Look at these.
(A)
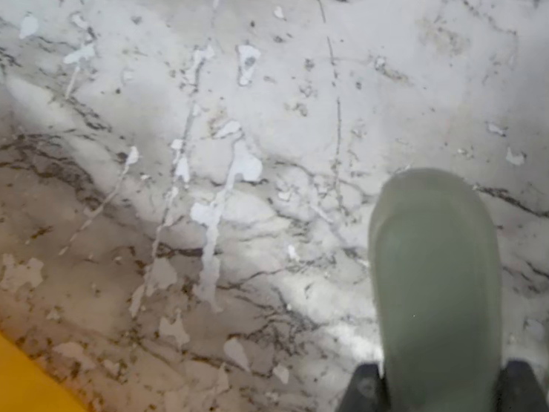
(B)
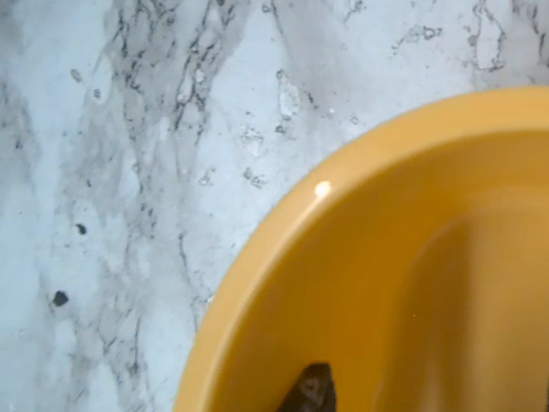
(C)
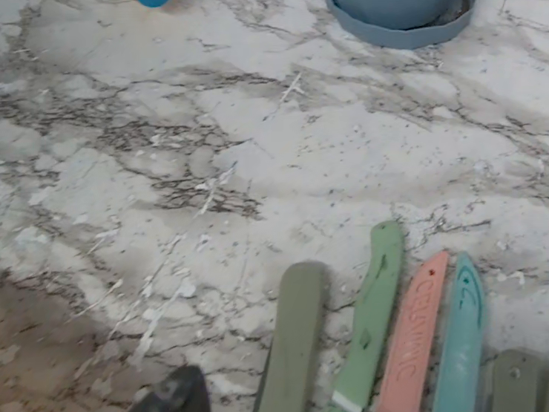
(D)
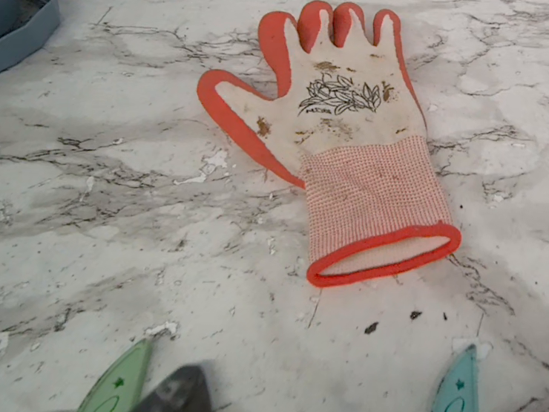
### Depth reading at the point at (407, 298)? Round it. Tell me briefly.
About 23 centimeters from the camera.

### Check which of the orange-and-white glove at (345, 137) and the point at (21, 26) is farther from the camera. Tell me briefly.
The point at (21, 26) is the farther one.

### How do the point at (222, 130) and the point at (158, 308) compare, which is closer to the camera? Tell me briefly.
the point at (158, 308)

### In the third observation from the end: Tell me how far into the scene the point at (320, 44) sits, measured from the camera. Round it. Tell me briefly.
I'd estimate 14 centimeters.

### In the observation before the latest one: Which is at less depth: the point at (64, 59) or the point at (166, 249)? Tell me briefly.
I'd say the point at (166, 249).

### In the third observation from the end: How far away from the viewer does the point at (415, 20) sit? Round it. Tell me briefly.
13 centimeters or so.

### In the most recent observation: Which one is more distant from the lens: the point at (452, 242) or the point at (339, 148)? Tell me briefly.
The point at (339, 148), by depth.

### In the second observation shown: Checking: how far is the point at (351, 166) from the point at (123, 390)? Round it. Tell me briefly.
They're about 12 centimeters apart.

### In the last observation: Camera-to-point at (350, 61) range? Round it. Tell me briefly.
The camera is 31 centimeters from the point at (350, 61).

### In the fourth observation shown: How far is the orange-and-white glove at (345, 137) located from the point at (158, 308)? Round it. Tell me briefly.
11 centimeters or so.

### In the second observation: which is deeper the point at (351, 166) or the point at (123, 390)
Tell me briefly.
That's the point at (123, 390).

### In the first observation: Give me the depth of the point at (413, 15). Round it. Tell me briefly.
11 centimeters.

